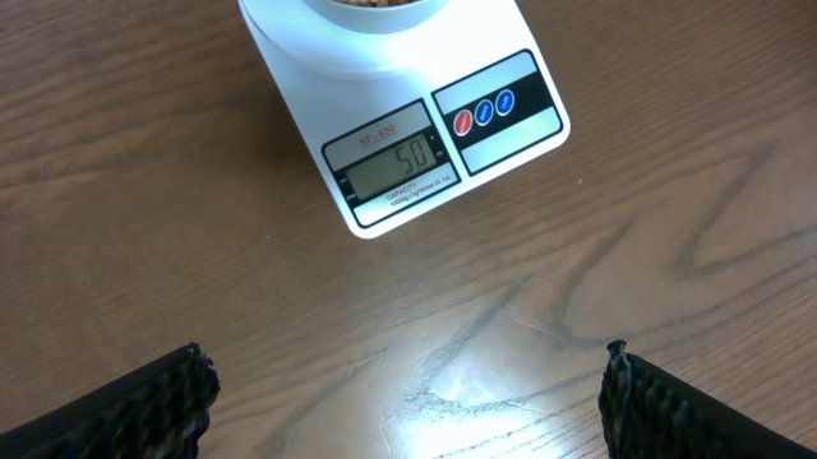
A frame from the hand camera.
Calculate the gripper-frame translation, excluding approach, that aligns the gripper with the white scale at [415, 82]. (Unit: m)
right: 0.002; up: 0.043
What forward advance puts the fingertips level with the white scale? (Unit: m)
0.189
